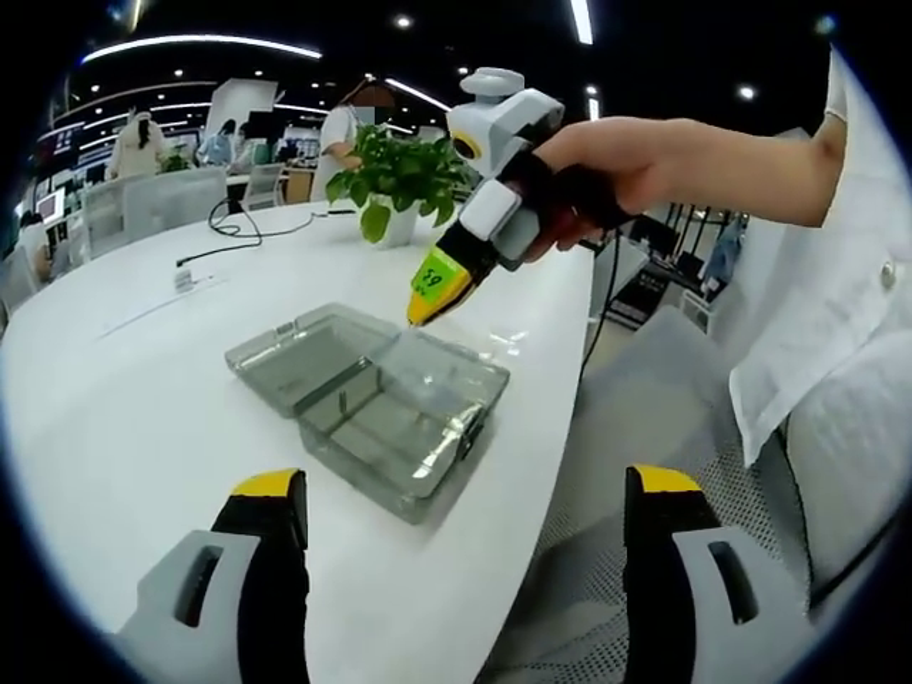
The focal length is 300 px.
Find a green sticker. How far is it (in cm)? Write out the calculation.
Position in the image: (438, 270)
Edge pixels: (419, 296), (450, 256)
Size in pixels = √((450 − 419)² + (296 − 256)²) = 51 px
True size ≈ 2.9 cm
Depth = focal length × true size ÷ size in pixels = 300 × 2.9 ÷ 51 = 17.1 cm
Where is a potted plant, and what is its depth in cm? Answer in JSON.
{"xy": [403, 181], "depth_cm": 61.3}
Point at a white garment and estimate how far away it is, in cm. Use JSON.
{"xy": [339, 127], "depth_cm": 119.9}
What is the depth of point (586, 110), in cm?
334.7
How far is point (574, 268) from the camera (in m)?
1.032
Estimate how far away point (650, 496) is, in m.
0.076
